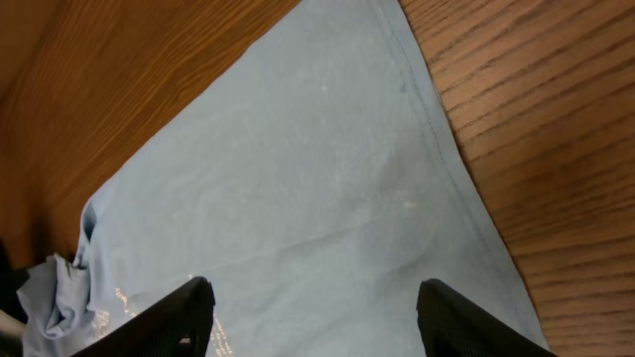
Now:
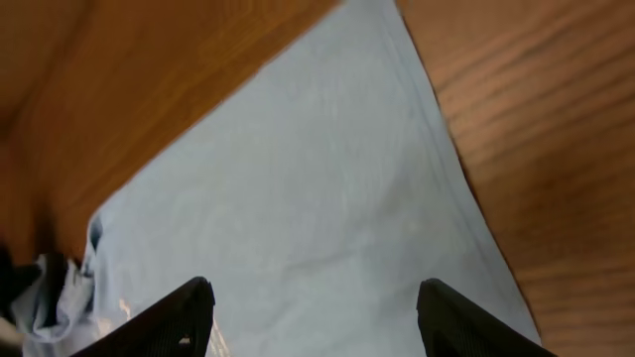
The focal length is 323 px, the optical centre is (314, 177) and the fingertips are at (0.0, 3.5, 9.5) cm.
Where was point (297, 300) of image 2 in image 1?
[291, 283]
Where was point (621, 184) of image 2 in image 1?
[619, 152]
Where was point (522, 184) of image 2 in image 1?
[517, 157]
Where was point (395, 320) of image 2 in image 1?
[391, 301]
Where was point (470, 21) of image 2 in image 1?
out of view
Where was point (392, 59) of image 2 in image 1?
[383, 31]
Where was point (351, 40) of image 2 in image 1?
[340, 12]
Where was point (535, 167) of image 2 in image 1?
[530, 138]
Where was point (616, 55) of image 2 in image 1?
[615, 17]
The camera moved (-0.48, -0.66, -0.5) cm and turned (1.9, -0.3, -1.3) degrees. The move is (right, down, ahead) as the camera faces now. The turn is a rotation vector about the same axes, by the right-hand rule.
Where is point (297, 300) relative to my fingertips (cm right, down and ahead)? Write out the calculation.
In image 1: (291, 283)
Lens distortion: small
With the camera's turn undone = (291, 283) rotated by (-1.9, 0.3, 1.3) degrees = (290, 294)
Shift in x = 290 - 297 = -7 px, too small to triangulate
Estimated depth ≈ 25.2 cm
Right of the camera = (x - centre x) × depth / focal length = (297 - 314) × 25.2 / 323 = -1.3 cm
Down from the camera = (y - centre y) × depth / focal length = (300 - 177) × 25.2 / 323 = 9.6 cm
From the fingertips = (right, down, depth) - fingertips = (-1.3, 9.6, 25.2) - (0.0, 3.5, 9.5) = (-1.3, 6.1, 15.7) cm
Between the fingers? no
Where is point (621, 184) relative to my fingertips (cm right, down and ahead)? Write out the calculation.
In image 1: (619, 152)
Lens distortion: small, but the parallax is too slight for a reliable depth
Estimated depth ≈ 15.3 cm
Right of the camera ≈ 14.7 cm
Down from the camera ≈ 0.4 cm
From the fingertips = (right, down, depth) - fingertips = (14.7, 0.4, 15.3) - (0.0, 3.5, 9.5) = (14.7, -3.1, 5.8) cm
Between the fingers? no
